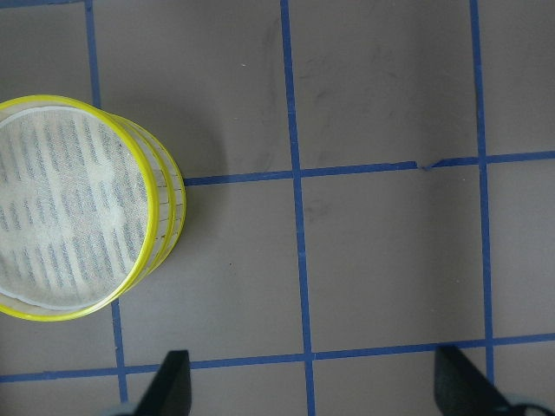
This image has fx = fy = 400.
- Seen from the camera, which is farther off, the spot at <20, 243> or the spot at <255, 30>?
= spot at <255, 30>
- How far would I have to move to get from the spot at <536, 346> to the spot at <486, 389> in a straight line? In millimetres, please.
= 511
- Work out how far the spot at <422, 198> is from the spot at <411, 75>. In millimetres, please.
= 152
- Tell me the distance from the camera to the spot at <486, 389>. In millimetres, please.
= 114
